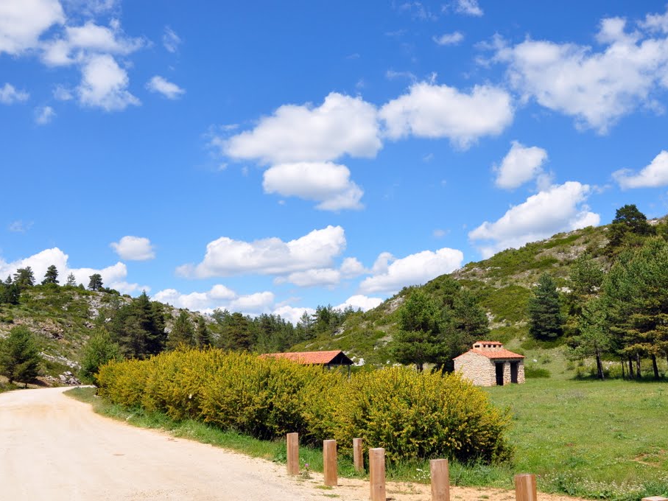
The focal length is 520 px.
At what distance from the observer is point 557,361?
57098 mm

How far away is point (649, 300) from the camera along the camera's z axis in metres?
41.9

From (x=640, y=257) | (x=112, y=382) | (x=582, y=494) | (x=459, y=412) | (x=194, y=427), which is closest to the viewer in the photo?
(x=582, y=494)

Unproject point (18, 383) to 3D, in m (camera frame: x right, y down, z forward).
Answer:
(-37.06, 15.62, 60.89)

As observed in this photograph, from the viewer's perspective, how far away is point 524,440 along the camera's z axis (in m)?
18.1

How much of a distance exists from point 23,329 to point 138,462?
55543 mm

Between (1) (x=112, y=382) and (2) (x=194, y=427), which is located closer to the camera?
(2) (x=194, y=427)

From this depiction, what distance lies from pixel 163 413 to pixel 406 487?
16.2 metres

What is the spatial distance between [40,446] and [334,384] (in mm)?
10026

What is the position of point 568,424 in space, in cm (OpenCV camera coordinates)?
(970, 719, 2113)

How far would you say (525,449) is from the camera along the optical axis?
54.0ft

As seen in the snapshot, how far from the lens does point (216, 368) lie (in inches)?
852

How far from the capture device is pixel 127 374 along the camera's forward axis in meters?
29.2

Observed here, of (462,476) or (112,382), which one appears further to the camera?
(112,382)

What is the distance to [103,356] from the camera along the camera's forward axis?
46191 millimetres

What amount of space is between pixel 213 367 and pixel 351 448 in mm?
9602

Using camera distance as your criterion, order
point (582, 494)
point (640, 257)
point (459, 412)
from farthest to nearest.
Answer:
1. point (640, 257)
2. point (459, 412)
3. point (582, 494)

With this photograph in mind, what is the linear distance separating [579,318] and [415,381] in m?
43.6

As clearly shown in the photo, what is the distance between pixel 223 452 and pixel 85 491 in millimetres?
5763

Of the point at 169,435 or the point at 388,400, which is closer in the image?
the point at 388,400

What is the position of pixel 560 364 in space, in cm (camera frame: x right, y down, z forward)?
(2469, 1240, 5573)

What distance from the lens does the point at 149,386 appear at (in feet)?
82.5

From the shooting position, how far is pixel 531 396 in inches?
1397
